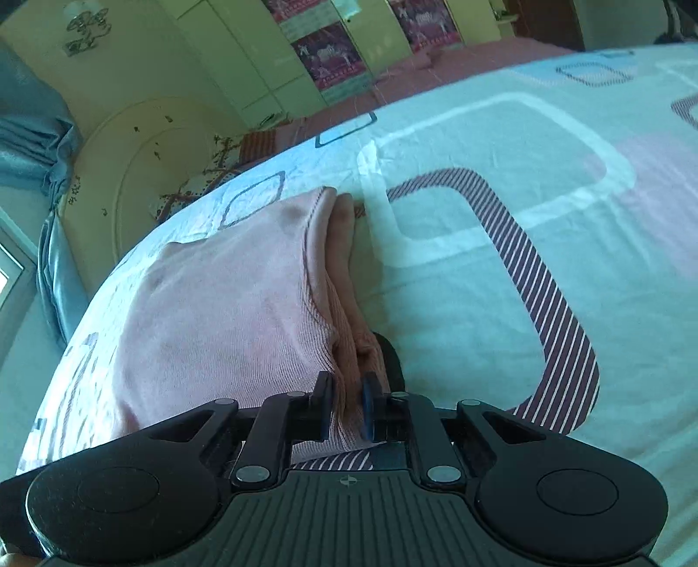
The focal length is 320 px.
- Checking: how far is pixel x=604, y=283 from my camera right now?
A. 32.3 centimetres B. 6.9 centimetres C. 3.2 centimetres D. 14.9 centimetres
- D.
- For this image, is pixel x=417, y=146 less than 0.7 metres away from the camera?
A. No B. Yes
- B.
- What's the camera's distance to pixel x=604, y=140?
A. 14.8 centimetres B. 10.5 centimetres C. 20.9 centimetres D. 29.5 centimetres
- C.
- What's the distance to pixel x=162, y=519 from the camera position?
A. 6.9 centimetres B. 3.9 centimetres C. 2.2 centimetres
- B.
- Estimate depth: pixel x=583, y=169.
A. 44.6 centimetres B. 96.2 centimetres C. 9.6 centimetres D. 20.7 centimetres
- D.
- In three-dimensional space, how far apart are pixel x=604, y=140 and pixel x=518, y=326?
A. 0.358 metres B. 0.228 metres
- B.
